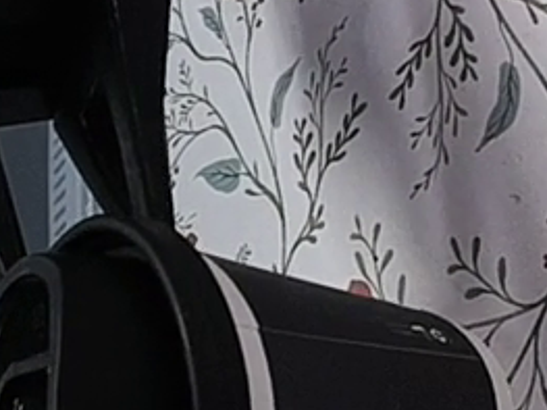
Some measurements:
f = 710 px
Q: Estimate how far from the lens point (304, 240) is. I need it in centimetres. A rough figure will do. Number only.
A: 25
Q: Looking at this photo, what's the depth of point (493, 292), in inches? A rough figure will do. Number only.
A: 7
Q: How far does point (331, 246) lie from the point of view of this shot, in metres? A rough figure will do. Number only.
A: 0.24
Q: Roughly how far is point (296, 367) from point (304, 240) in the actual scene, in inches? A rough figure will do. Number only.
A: 5
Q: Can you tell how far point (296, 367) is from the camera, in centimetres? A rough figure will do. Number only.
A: 12
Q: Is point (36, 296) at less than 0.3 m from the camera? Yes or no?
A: yes
